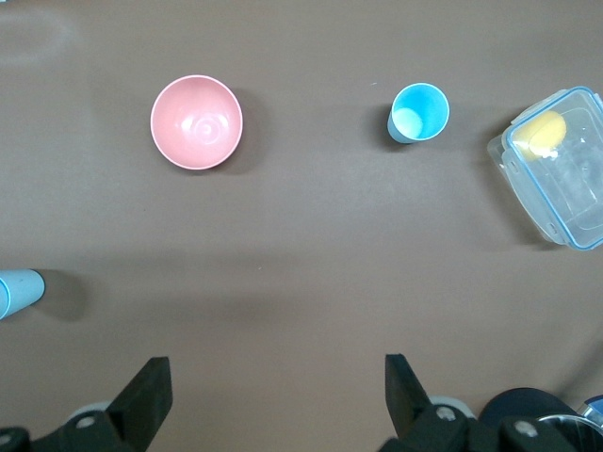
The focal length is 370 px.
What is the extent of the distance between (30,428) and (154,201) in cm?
43.9

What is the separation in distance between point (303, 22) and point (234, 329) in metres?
0.496

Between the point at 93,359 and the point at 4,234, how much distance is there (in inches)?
9.94

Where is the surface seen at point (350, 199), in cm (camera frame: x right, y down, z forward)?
(7.4, -4.4, 57.3)

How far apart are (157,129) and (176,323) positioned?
1.005ft

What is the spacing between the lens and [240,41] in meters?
0.564

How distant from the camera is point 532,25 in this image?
54.9cm

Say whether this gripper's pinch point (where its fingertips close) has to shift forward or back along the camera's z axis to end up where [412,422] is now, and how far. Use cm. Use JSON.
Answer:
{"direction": "back", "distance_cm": 5.1}

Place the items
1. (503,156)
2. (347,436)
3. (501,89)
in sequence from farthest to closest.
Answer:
(347,436), (501,89), (503,156)

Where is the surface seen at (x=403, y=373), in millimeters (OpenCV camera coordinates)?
(35, 52, 129)

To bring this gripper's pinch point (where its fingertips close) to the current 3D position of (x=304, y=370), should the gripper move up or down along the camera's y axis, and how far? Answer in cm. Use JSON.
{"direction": "down", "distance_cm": 17.2}

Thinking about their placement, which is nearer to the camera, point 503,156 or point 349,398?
point 503,156

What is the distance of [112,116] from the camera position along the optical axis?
576 millimetres

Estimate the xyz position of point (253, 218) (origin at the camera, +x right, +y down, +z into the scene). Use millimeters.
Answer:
(-79, -14, 579)

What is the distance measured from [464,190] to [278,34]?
0.377 metres

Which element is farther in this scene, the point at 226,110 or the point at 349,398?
the point at 349,398

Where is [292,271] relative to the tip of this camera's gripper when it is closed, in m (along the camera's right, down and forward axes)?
(-0.007, 0.011, 0.418)

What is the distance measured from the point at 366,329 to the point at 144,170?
1.428 ft

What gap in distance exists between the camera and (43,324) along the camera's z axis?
0.599 m

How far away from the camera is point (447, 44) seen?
555 mm

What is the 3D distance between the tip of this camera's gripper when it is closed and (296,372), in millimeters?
462

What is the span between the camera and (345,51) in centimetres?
56.0

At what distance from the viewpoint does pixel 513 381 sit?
0.582m

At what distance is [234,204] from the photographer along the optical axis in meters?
0.578

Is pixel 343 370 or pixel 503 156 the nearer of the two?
pixel 503 156

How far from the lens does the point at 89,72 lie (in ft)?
1.882

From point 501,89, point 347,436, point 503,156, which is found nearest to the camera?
point 503,156
